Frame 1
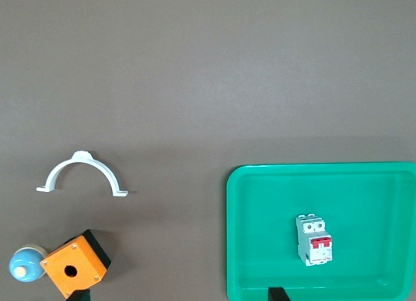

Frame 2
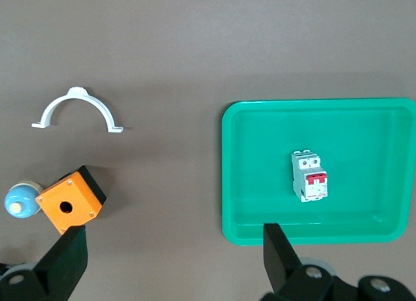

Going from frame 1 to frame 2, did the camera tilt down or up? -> Down
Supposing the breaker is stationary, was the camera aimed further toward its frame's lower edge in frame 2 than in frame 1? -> Yes
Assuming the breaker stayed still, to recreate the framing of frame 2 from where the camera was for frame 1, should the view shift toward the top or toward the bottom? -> Toward the bottom
